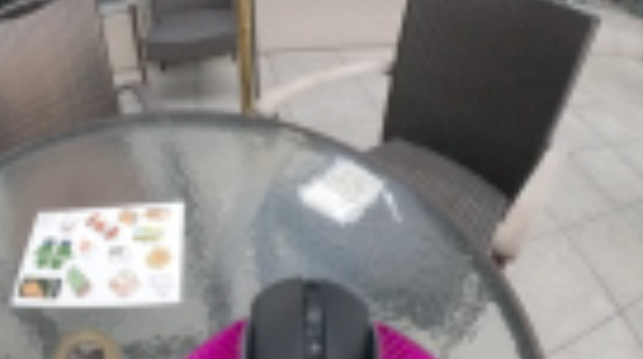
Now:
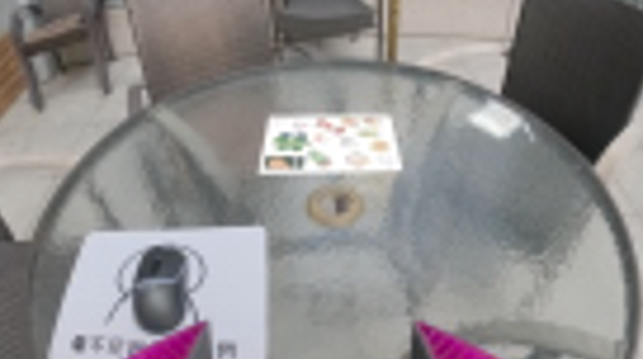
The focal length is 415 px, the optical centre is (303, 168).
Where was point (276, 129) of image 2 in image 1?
[41, 234]
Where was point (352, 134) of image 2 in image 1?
[126, 239]
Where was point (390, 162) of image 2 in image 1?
[165, 285]
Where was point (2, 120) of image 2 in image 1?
out of view
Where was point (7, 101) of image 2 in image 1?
out of view
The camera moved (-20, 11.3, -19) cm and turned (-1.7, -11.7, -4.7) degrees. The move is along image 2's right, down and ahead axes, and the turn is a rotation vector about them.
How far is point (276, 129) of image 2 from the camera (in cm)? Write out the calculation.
Same point in image 1: (41, 234)
Lens distortion: too large to triangulate
Depth by eye ≈ 71.2 cm
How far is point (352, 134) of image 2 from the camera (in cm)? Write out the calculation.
Same point in image 1: (126, 239)
Lens distortion: too large to triangulate
Depth by eye ≈ 68.7 cm
